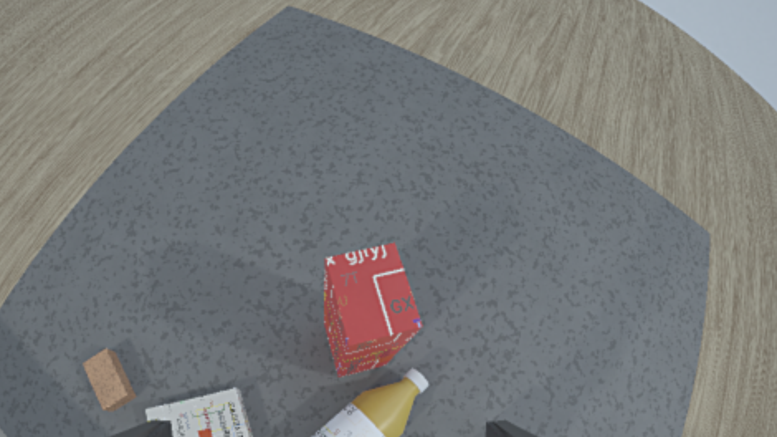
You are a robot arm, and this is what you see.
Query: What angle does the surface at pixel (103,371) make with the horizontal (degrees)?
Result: 1°.
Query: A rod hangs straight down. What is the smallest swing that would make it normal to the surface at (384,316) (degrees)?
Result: 0°.
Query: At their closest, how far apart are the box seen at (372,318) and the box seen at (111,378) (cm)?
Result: 27.2 centimeters.
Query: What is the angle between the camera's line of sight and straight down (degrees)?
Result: 30°.
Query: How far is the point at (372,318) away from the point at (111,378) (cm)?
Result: 36.7 centimeters.
